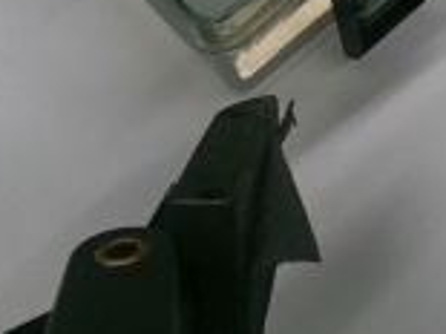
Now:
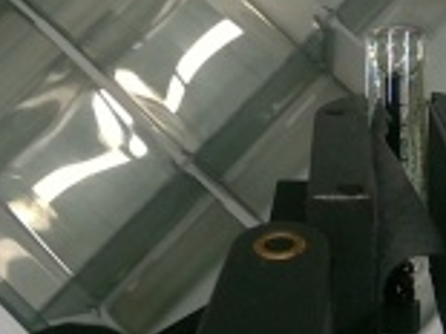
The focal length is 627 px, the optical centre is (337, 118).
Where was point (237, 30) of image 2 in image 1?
out of view
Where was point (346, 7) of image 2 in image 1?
out of view
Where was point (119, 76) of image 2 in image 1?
out of view
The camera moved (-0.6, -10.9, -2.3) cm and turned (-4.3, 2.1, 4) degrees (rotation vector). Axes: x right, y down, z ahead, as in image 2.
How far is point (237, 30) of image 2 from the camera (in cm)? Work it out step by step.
Match in image 1: out of view, so can't triangulate
Estimated depth ≈ 19.3 cm
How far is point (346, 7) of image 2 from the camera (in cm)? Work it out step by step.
Match in image 1: out of view, so can't triangulate
Estimated depth ≈ 15.6 cm
